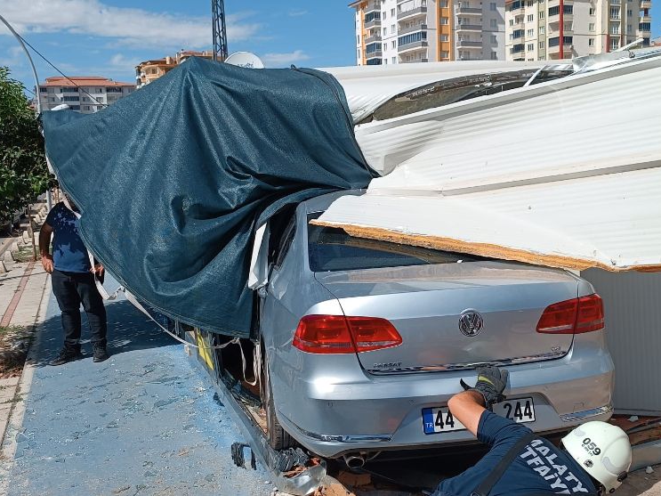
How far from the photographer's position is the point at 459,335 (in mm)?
3360

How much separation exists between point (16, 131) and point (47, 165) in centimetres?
44

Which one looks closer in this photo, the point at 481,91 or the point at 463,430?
the point at 463,430

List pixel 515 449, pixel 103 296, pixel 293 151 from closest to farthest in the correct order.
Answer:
1. pixel 515 449
2. pixel 293 151
3. pixel 103 296

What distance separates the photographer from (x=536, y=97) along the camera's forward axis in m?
4.27

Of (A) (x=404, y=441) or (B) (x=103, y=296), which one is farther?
(B) (x=103, y=296)

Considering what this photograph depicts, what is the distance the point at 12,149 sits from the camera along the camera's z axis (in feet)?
21.9

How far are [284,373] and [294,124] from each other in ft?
6.25

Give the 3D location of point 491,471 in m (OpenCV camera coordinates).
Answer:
(0.49, 0.68, 2.18)

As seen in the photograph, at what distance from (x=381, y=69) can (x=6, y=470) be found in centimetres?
444

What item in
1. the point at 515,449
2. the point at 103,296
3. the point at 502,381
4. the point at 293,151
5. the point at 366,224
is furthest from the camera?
the point at 103,296

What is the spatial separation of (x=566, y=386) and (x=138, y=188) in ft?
10.2

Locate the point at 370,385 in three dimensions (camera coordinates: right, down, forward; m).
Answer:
(0.19, 0.64, 3.35)

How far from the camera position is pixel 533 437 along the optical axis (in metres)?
2.27

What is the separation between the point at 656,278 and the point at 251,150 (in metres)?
2.75

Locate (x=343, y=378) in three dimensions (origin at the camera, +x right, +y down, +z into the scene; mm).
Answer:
(63, 617, 3363)

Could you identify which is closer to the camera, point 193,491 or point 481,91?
point 193,491

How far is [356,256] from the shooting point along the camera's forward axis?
157 inches

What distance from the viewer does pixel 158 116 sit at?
501 centimetres

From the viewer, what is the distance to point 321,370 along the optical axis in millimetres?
3402

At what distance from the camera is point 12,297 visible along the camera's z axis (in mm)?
11427

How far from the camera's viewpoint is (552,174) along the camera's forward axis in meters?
3.97

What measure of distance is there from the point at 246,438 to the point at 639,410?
258 centimetres
